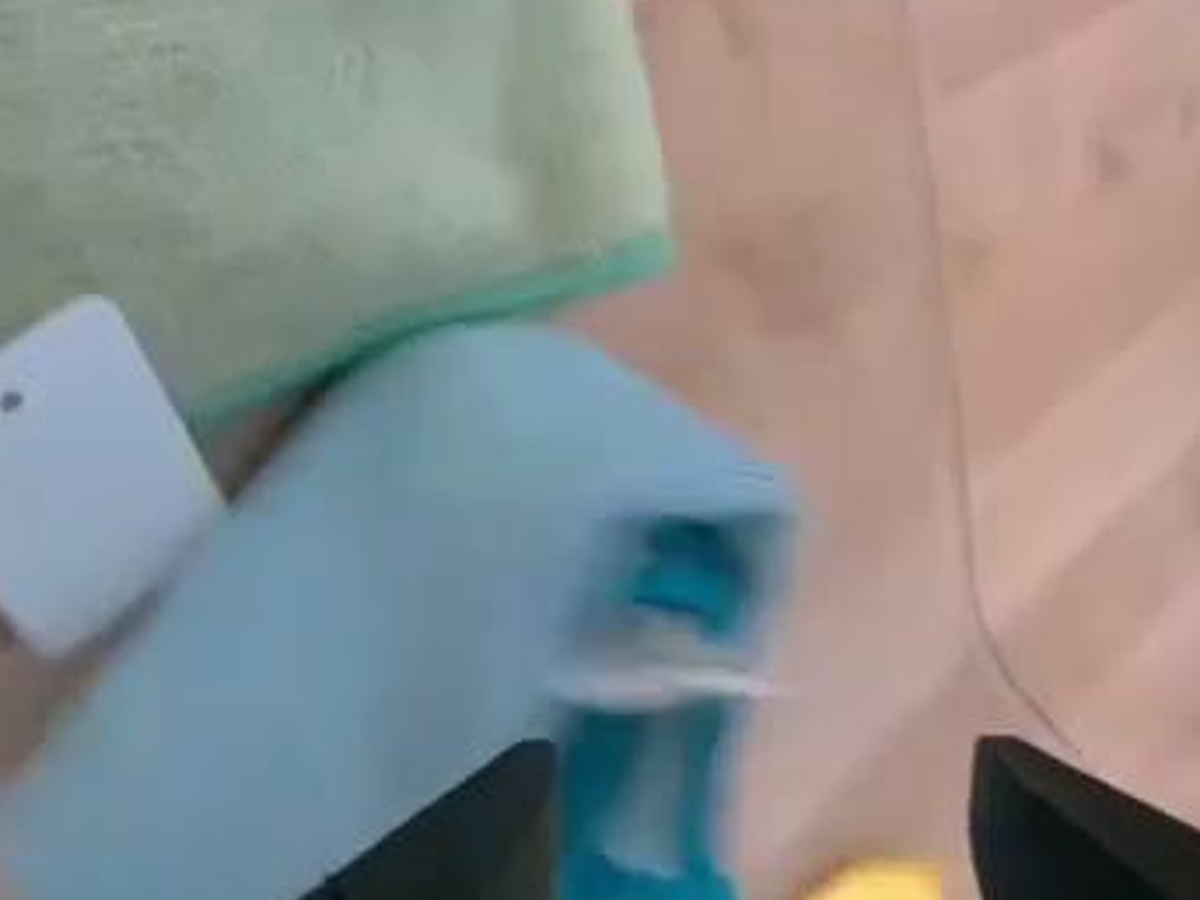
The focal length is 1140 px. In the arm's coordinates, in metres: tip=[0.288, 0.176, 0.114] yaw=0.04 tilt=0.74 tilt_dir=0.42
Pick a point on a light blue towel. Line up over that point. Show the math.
Light blue towel: pixel (348, 660)
Where the gripper would land: (474, 710)
Offset right in the image ~ -0.012 m
Offset up in the image ~ 0.006 m
Image right, in the arm's axes = (cos(yaw), sin(yaw)) = (cos(0.04), sin(0.04)) = (0.999, 0.040)
Image up, in the arm's axes = (-sin(yaw), cos(yaw)) = (-0.040, 0.999)
Move = offset right * image right + offset up * image up = -0.012 * (0.999, 0.040) + 0.006 * (-0.040, 0.999) = (-0.012, 0.006) m
New position = tip + move = (0.288, 0.176) + (-0.012, 0.006) = (0.276, 0.182) m
Length of the move = sqrt((-0.012)**2 + 0.006**2) = 0.013 m
Lined up before the move (within 0.02 m)? 0.013 < 0.02, so yes
